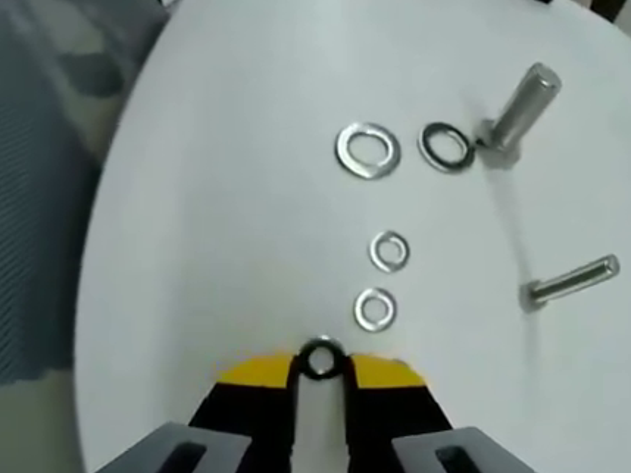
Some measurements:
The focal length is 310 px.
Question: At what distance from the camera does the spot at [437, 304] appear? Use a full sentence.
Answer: Judging by eye, the spot at [437, 304] is 133 mm from the camera.

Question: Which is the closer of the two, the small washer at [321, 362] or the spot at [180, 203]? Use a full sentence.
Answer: Weighing the small washer at [321, 362] against the spot at [180, 203] for camera distance, the nearer is the small washer at [321, 362].

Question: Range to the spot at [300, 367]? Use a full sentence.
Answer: In camera coordinates, the spot at [300, 367] has a depth of 122 mm.

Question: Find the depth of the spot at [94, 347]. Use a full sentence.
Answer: The distance between the lens and the spot at [94, 347] is 121 mm.

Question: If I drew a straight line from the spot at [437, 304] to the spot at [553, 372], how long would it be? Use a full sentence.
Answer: The real-world distance between the spot at [437, 304] and the spot at [553, 372] is approximately 84 mm.

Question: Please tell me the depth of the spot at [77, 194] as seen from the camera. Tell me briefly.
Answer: The depth of the spot at [77, 194] is 159 mm.

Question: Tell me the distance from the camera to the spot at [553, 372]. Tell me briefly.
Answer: The depth of the spot at [553, 372] is 118 mm.

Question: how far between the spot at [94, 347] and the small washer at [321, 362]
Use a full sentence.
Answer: The actual distance between the spot at [94, 347] and the small washer at [321, 362] is close to 113 mm.

